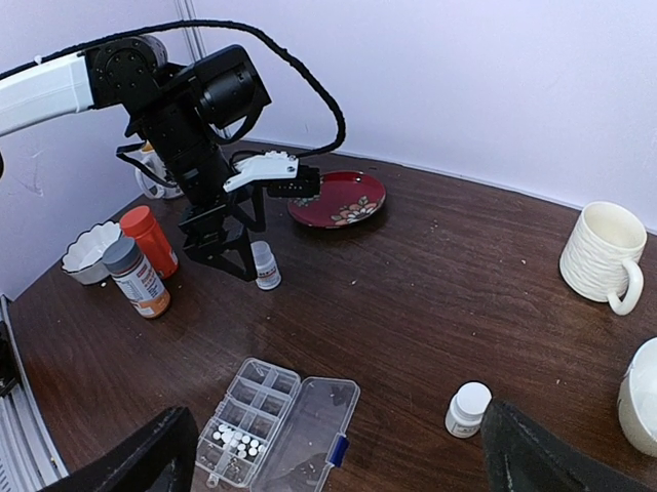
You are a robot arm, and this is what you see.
Question: For the cream mug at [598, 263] to be kept by the crop, which half of the frame should be trimmed off, right or left?
Answer: left

Question: Suppose someone stood far beyond both objects, looking straight back toward the camera. Which would be nearer to them, the small white bottle at [470, 400] or the orange bottle at [138, 224]?
Answer: the orange bottle

Question: If I poke the left side of the cream mug, as seen in the image, does it move closer to the small white bottle at [470, 400]?
Answer: no

Question: Suppose the robot picks up the orange bottle at [138, 224], then the small white bottle at [470, 400]. Which way does its hand move between the picks, left or right?
Answer: right

